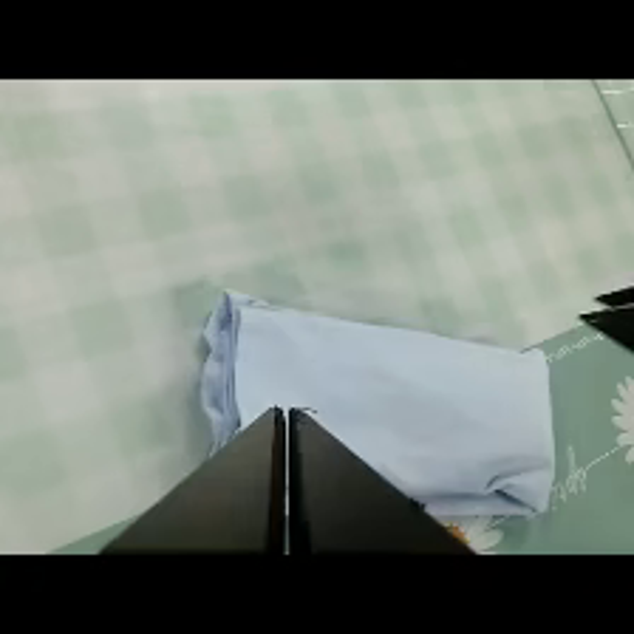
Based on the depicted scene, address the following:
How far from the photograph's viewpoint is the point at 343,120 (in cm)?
64.6

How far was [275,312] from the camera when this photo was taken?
0.560 m

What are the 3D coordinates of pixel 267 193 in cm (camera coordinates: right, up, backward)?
(-2.4, 11.5, -58.6)

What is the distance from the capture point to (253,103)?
23.68 inches

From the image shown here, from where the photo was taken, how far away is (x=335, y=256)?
603 millimetres

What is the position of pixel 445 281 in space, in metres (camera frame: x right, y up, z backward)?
(0.145, 0.044, -0.655)

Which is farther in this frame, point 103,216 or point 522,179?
point 522,179

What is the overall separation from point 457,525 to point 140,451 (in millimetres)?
287

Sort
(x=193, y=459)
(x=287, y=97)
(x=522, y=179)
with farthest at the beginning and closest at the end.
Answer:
(x=522, y=179) > (x=287, y=97) > (x=193, y=459)

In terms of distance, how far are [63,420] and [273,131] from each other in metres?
0.309

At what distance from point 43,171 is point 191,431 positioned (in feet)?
0.725

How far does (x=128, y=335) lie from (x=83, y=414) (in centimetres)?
6.6

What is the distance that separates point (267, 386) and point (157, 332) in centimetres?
9.7

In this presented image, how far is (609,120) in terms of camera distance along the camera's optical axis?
0.859 metres

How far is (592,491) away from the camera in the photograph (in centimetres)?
67.5

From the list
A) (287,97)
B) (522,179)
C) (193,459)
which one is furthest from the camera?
(522,179)

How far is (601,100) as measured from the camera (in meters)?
0.860

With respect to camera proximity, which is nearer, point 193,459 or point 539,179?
point 193,459

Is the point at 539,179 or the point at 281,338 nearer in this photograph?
the point at 281,338

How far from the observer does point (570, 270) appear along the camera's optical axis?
0.744 m

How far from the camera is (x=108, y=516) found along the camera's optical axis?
463mm

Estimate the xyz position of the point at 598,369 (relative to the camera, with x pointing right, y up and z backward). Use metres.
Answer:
(0.324, -0.045, -0.725)

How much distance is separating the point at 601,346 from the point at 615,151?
0.272 metres
